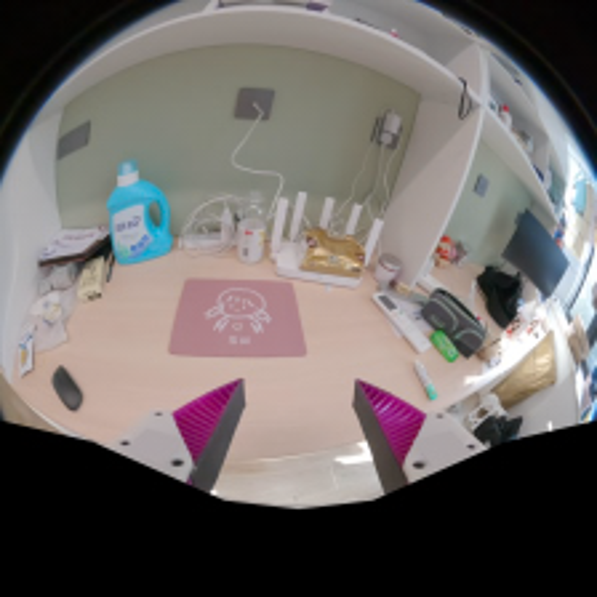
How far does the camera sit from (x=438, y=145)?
42.9 cm

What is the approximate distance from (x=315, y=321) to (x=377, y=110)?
1.988 ft

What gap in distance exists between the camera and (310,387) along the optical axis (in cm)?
38.3

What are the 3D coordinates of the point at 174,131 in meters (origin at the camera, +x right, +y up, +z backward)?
(-0.319, 0.426, -0.413)

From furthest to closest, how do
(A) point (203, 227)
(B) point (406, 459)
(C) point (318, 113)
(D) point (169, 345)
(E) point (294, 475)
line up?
1. (E) point (294, 475)
2. (A) point (203, 227)
3. (C) point (318, 113)
4. (D) point (169, 345)
5. (B) point (406, 459)

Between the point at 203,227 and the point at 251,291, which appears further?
the point at 203,227

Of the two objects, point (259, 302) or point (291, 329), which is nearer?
point (291, 329)

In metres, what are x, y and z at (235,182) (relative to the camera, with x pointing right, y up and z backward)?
(-0.171, 0.314, -0.565)

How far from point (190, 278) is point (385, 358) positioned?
1.575 feet

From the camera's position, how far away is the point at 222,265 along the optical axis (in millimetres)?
577

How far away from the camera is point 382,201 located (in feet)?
2.25

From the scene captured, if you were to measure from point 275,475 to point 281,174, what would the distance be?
119.1cm

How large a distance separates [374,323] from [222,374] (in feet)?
1.16

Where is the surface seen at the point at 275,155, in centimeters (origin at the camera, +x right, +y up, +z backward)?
(-6.1, 37.5, -53.4)

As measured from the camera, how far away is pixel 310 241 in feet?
1.79

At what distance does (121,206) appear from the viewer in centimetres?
39.6

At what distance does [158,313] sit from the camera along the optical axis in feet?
1.40

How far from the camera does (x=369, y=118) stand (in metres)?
0.48

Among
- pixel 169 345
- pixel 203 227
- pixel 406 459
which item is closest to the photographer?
pixel 406 459

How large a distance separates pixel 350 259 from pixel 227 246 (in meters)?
0.33

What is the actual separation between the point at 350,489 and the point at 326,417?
0.90 meters

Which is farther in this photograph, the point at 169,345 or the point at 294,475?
the point at 294,475

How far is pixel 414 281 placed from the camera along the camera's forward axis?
1.974ft
